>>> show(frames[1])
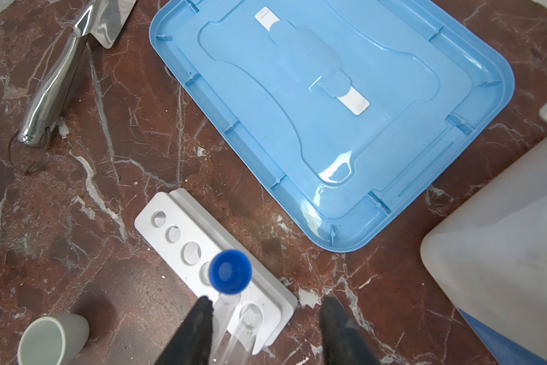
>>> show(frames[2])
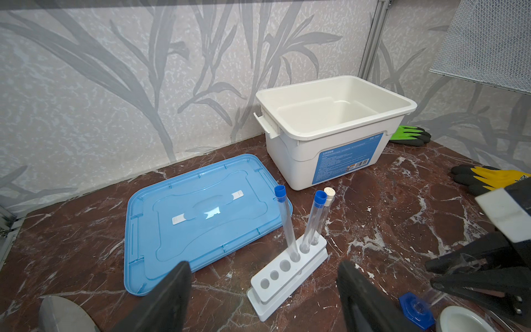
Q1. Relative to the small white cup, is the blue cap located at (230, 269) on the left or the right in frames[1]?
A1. right

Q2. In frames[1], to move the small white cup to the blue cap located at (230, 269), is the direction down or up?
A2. up

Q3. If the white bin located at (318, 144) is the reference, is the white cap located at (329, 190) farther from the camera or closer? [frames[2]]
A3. closer

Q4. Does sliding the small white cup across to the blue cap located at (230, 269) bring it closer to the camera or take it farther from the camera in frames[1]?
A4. closer

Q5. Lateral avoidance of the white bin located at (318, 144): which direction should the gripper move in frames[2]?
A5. left

